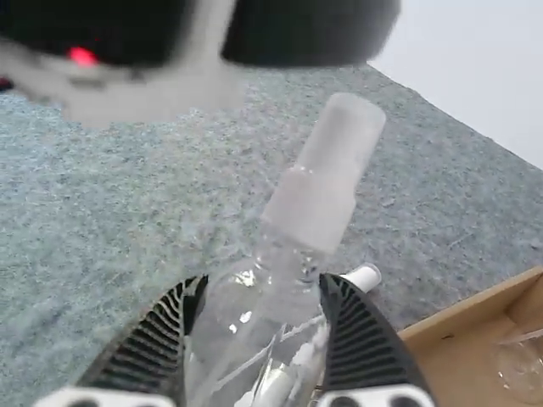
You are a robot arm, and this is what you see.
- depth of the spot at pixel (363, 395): 0.074 meters
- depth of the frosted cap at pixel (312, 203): 0.122 meters
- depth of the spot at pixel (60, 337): 0.237 meters
